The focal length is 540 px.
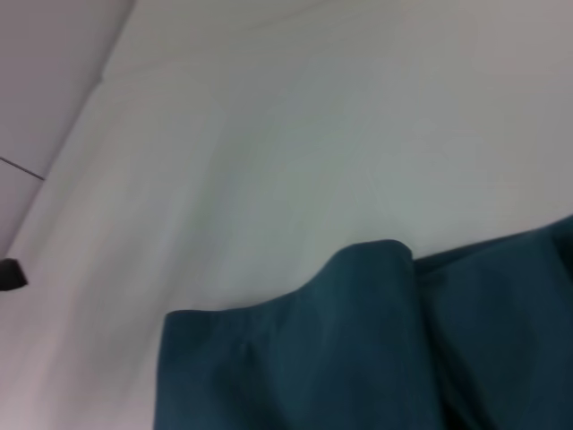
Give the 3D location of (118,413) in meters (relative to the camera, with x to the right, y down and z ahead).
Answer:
(-0.139, 0.157, 0.439)

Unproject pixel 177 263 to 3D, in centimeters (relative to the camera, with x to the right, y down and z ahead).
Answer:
(-10.0, 4.1, 47.8)

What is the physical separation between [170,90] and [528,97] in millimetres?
466

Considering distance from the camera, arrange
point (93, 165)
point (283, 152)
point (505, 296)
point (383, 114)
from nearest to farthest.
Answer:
point (505, 296) → point (383, 114) → point (283, 152) → point (93, 165)

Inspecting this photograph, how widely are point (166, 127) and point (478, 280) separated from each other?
1.468 feet

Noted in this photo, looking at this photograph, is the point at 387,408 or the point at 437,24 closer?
the point at 387,408

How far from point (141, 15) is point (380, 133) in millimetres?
642

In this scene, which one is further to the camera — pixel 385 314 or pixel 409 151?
pixel 409 151

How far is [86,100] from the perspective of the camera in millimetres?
888

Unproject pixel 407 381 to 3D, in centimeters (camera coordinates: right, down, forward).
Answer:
(5.8, 8.2, 27.3)

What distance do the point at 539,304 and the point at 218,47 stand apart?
48.4cm

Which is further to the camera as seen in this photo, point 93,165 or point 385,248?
point 93,165

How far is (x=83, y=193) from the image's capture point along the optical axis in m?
0.71

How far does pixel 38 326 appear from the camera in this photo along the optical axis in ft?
2.04

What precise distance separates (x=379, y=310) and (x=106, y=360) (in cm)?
29.1

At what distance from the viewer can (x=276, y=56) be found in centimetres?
52.5

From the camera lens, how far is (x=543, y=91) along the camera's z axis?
11.95 inches

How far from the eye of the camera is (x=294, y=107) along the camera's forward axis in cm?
46.4

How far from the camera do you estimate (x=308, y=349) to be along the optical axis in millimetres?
325

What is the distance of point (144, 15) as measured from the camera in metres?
0.87

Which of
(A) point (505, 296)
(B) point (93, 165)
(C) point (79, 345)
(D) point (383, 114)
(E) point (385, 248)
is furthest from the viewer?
(B) point (93, 165)

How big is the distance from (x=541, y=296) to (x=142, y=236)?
39.8 cm

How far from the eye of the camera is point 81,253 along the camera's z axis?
24.93 inches
